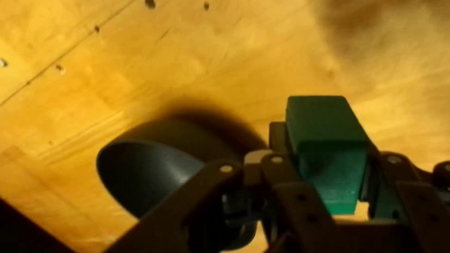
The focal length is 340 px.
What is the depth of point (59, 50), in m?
0.35
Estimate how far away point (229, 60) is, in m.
0.29
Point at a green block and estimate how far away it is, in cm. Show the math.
Position in the image: (330, 142)
Edge pixels: (296, 155), (367, 155)
Apparent span = 367 − 296 = 71 px
Real span ≈ 2.8 cm
Distance from the camera = focal length × real span / apparent span = 340 × 2.8 / 71 = 13.4 cm
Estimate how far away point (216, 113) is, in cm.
33.8
